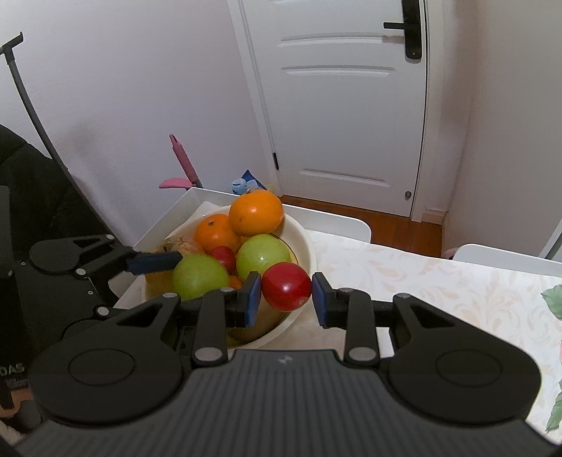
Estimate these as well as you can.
true distance point <347, 273> to the white door at <351, 105>:
953 mm
point <171, 81> depth estimate:
776 mm
camera-to-point <200, 104> distance:
930 mm
depth order the red apple at <286, 287> vs the white door at <351, 105> - farther:
the white door
the red apple at <286, 287> distance from the pale patterned cloth at <439, 281>:
203 mm
lens-to-point <347, 273> distance:
277 mm
